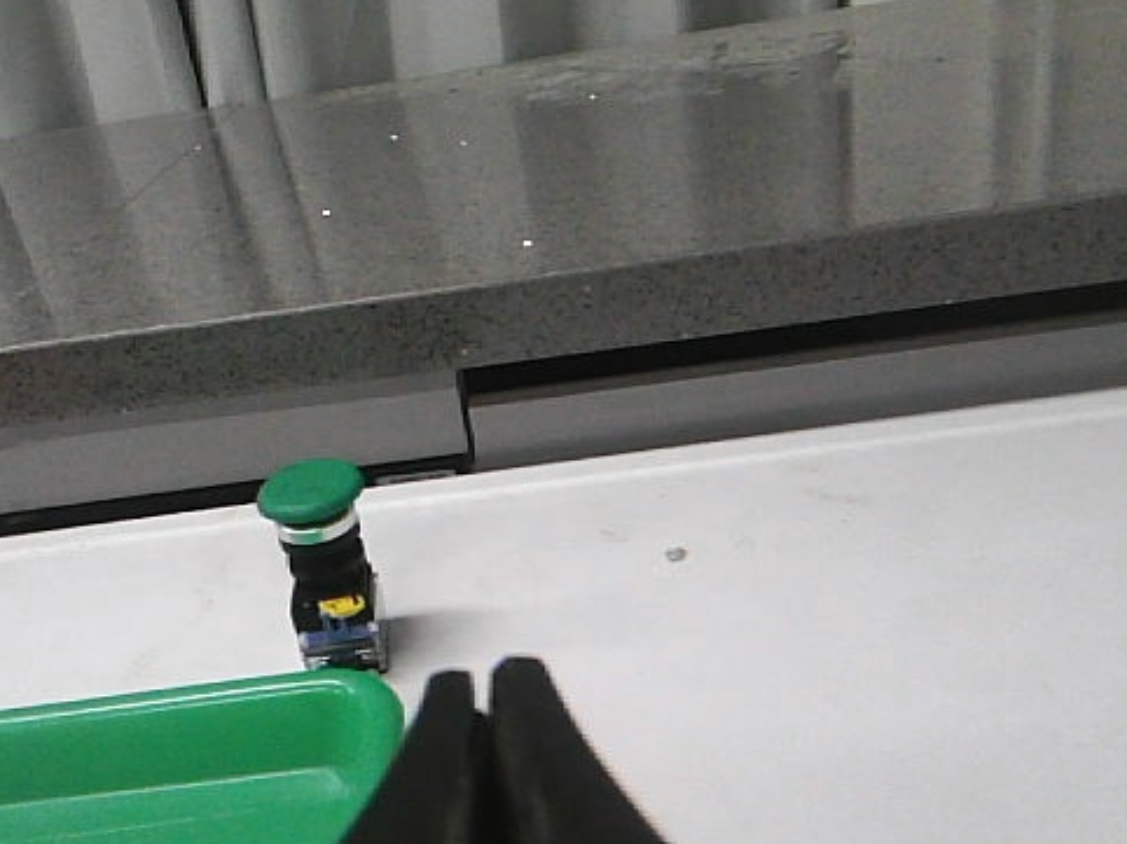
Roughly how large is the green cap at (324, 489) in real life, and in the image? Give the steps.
Physical size ≈ 3.7 cm
Opposite edges: (257, 498), (364, 485)
Apparent size = sqrt((364 - 257)^2 + (498 - 485)^2) = 108 px
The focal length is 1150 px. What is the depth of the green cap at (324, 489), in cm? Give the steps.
Depth = focal length * physical size / apparent size = 1150 * 3.7 / 108 = 39.4 cm
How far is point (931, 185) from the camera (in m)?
0.538
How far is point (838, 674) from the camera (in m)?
0.397
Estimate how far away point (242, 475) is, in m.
0.574
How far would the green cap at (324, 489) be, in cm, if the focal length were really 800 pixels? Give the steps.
Depth = focal length * physical size / apparent size = 800 * 3.7 / 108 = 27.4 cm
